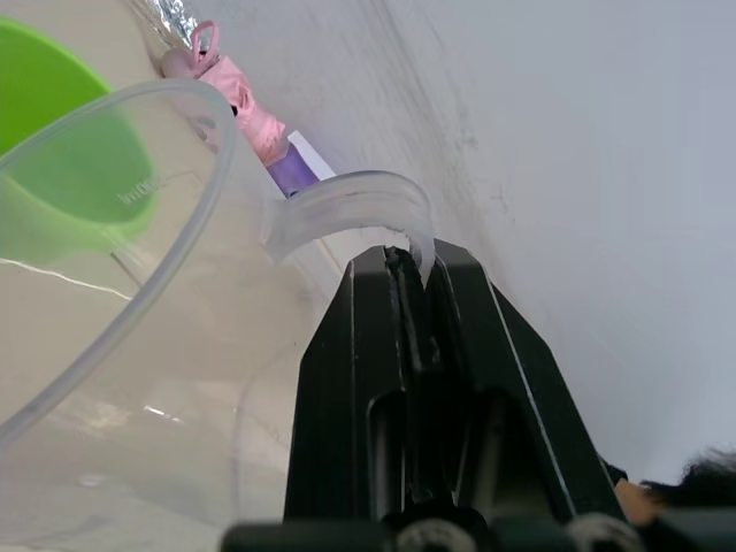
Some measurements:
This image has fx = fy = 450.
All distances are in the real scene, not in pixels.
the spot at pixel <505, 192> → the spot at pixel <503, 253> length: 4 inches
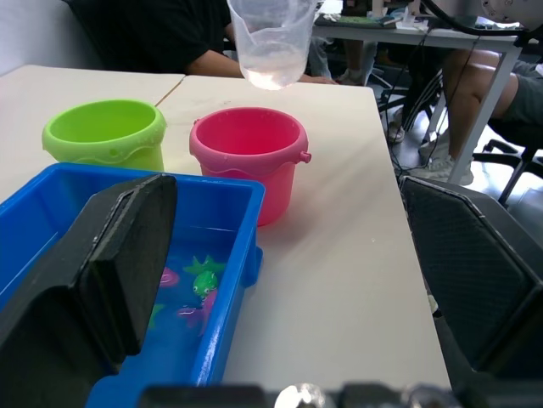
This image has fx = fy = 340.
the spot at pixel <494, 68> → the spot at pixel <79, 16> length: 50 inches
